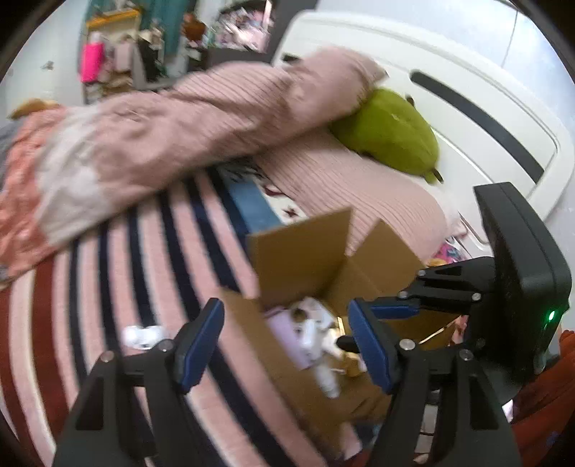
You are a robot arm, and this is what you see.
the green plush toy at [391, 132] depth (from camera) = 46.8 cm
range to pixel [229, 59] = 89.8 cm
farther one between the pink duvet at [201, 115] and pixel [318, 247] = the pink duvet at [201, 115]
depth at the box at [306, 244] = 22.0 cm
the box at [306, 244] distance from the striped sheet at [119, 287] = 29.3 cm
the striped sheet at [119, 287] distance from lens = 26.6 cm
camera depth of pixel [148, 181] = 33.4 cm
